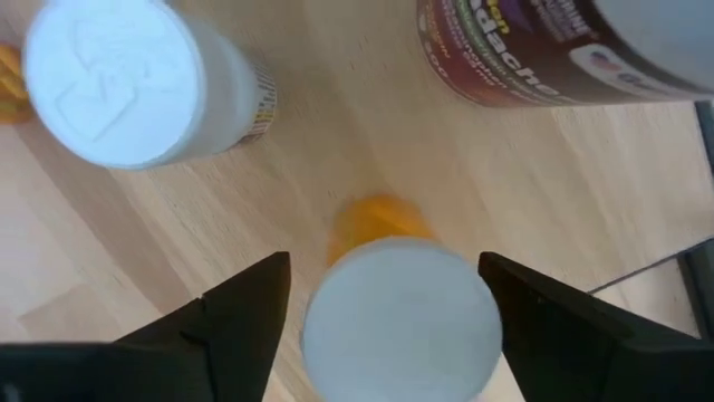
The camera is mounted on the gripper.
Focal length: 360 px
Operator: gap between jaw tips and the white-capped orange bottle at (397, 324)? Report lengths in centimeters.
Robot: I'd put it at 3.3 centimeters.
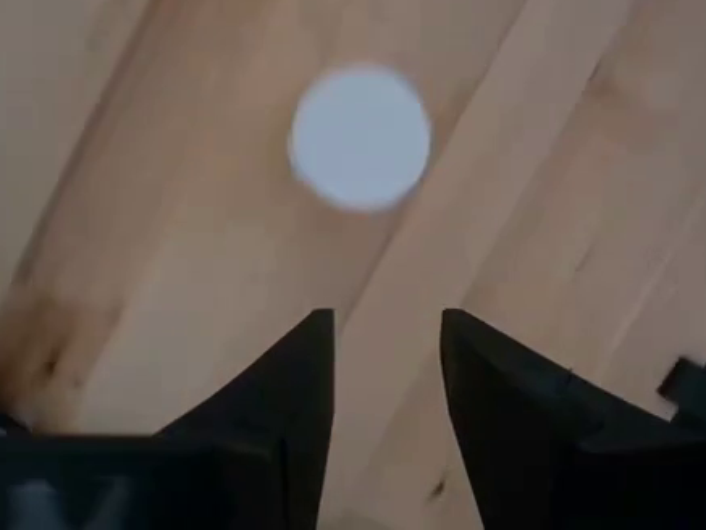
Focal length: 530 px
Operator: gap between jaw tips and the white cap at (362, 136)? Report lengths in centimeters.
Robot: I'd put it at 8.4 centimeters.
